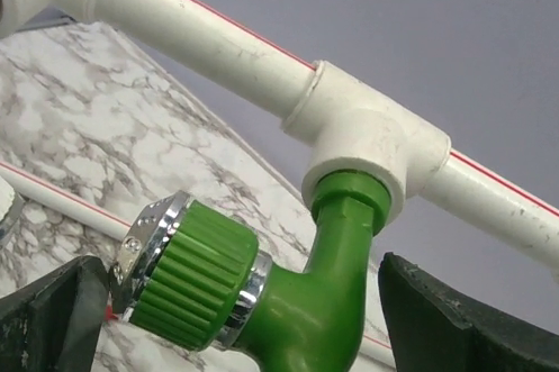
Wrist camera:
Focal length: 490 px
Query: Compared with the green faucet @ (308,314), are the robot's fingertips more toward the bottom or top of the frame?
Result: The robot's fingertips are nearer the top of the frame than the green faucet @ (308,314).
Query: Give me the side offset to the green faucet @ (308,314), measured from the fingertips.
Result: From here, 1.8 cm right.
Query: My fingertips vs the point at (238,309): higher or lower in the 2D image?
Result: The fingertips are higher in the 2D image.
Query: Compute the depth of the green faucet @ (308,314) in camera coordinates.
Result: Around 13.2 cm.
